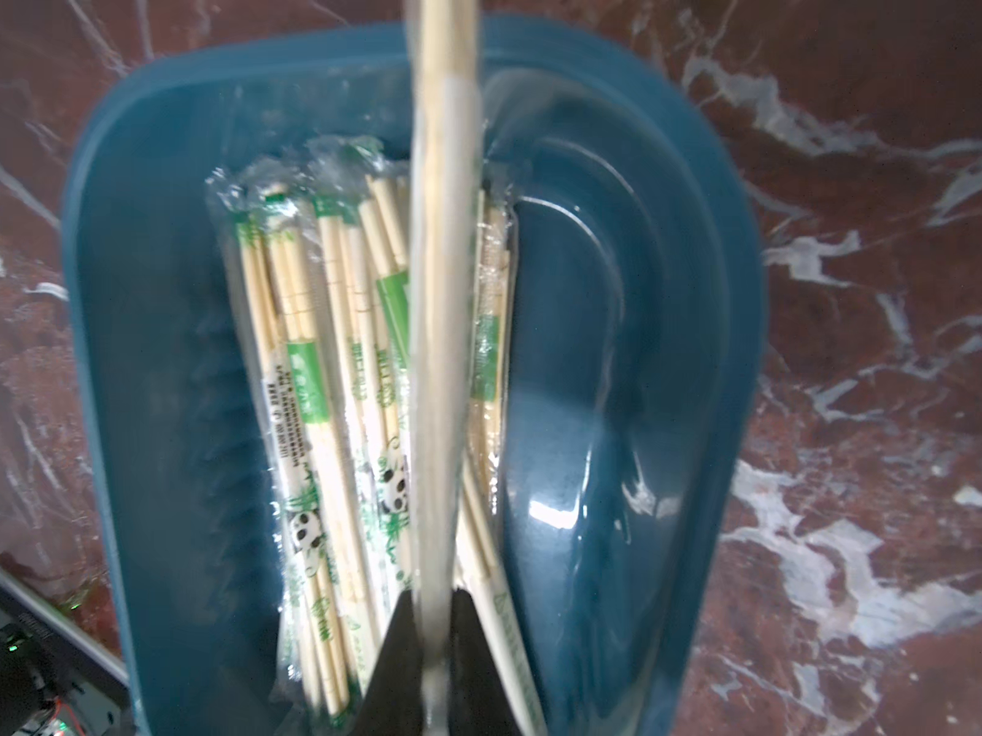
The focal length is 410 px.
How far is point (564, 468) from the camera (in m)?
0.139
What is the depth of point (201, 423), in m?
0.156
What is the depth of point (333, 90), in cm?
8.7
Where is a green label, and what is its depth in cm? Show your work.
Location: (304, 351)
Edge pixels: (302, 343), (315, 423)
Size in the image = sqrt((315 - 302)^2 + (423 - 343)^2) = 81 px
Actual size: about 2.6 cm
Distance = focal length * actual size / size in the image = 410 * 2.6 / 81 = 13.2 cm
